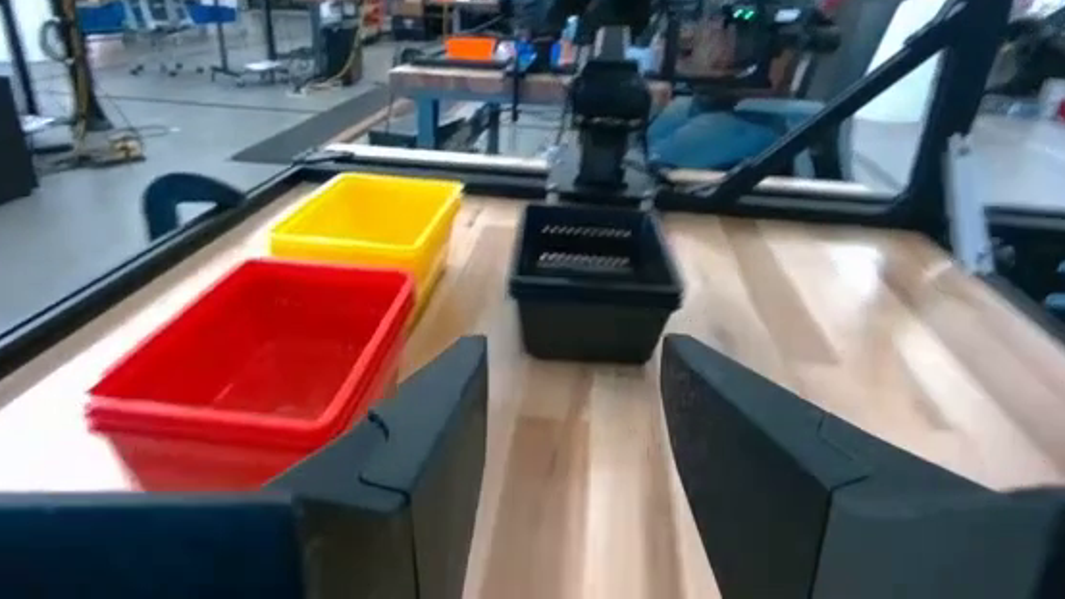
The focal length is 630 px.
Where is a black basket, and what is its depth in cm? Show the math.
Location: (596, 287)
Opposite edges: (511, 280), (680, 289)
Size in pixels = sqrt((680 - 511)**2 + (289 - 280)**2) = 169 px
Actual size ~ 10.8 cm
Depth = focal length * actual size / size in pixels = 630 * 10.8 / 169 = 40.3 cm
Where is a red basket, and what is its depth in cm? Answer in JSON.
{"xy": [266, 366], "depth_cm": 38.5}
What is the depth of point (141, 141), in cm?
351.3
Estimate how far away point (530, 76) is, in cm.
159.3
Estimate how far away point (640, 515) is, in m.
0.311
